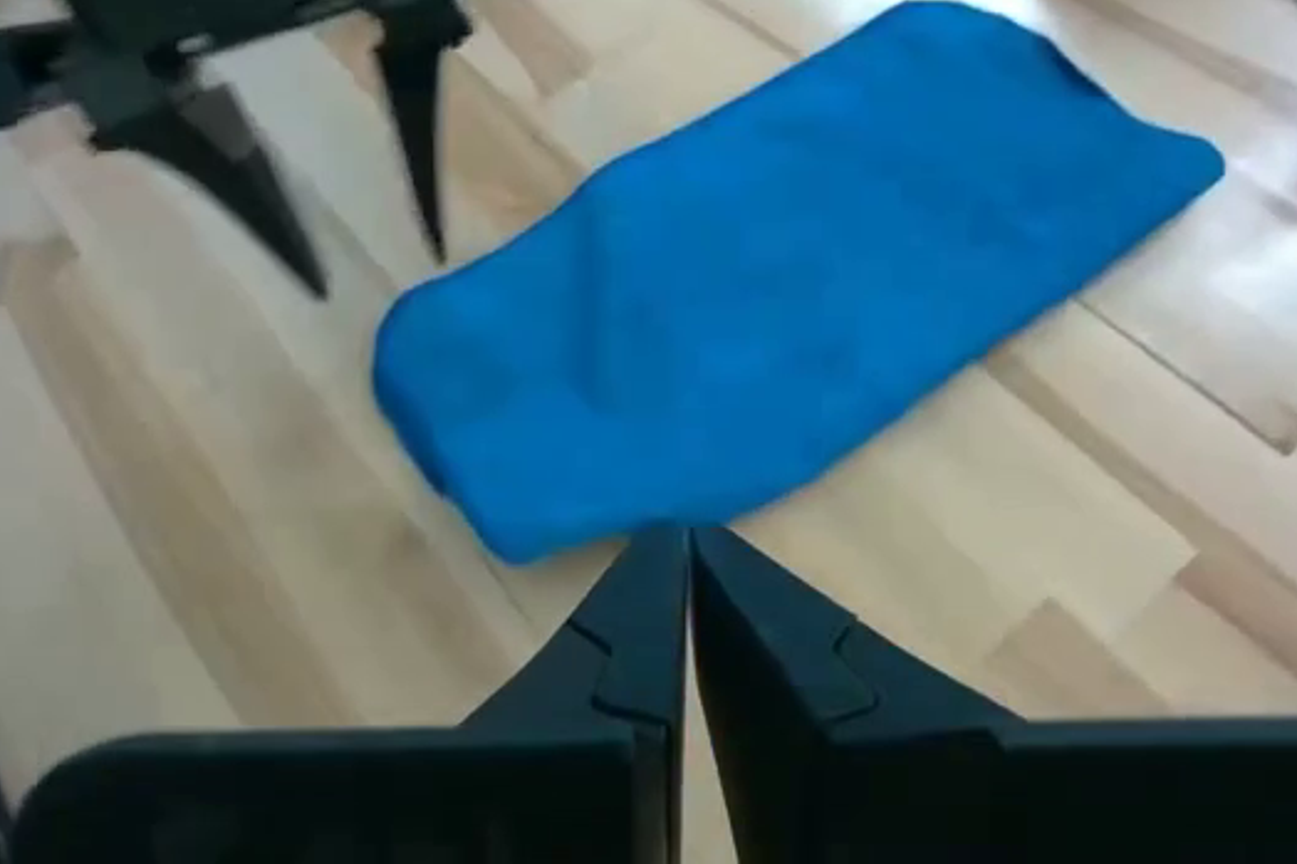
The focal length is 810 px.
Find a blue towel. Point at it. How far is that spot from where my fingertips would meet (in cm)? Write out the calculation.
Where the fingertips would meet: at (706, 553), depth ≈ 10.9 cm
Blue towel: at (644, 370), depth ≈ 27.8 cm
Forward = object depth - fingertip depth = 27.8 - 10.9 = 16.9 cm
Right of the fingertips ≈ -0.5 cm
Down from the fingertips ≈ -3.4 cm
Distance = sqrt(forward^2 + right^2 + down^2) = sqrt(16.9^2 + (-0.5)^2 + (-3.4)^2) = 17.2 cm
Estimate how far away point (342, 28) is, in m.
0.371
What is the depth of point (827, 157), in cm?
30.7
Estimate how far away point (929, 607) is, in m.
0.240
